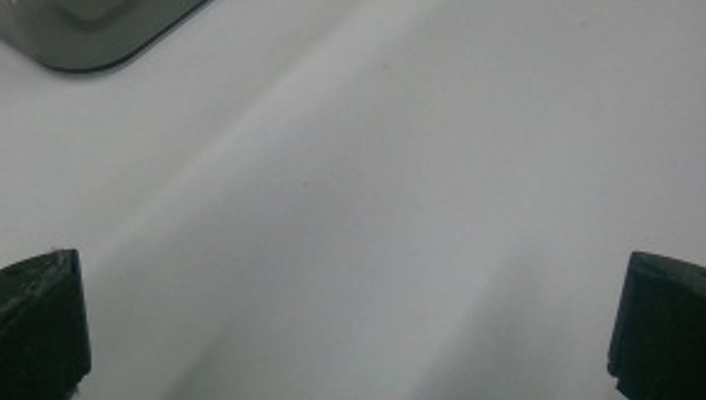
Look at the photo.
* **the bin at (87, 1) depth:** 17.6 cm
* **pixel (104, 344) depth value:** 11.7 cm
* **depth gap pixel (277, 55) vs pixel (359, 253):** 3.4 cm
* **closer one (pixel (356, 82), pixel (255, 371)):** Pixel (255, 371)
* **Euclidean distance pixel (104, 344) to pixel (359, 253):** 6.5 cm
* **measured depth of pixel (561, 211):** 15.1 cm
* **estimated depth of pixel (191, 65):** 16.6 cm
